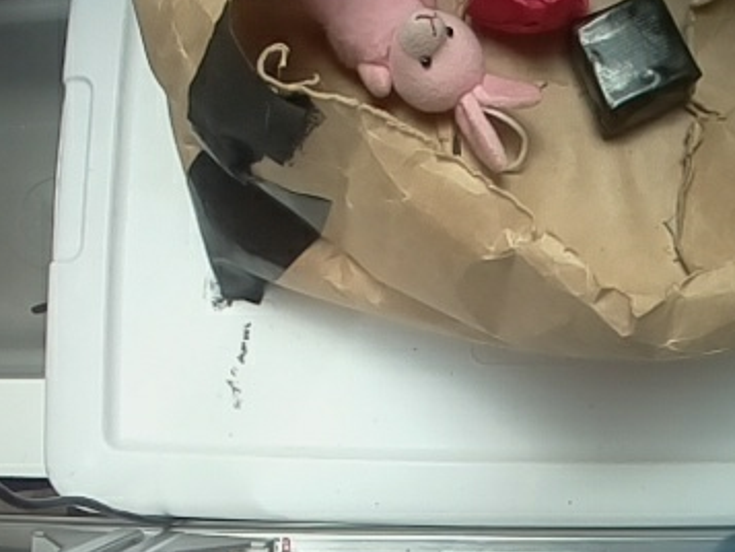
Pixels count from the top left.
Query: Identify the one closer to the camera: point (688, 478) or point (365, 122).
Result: point (365, 122)
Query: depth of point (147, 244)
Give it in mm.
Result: about 306 mm
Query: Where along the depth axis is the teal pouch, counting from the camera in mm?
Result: I'd need a view that shows the teal pouch, and this one doesn't.
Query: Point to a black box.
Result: (637, 56)
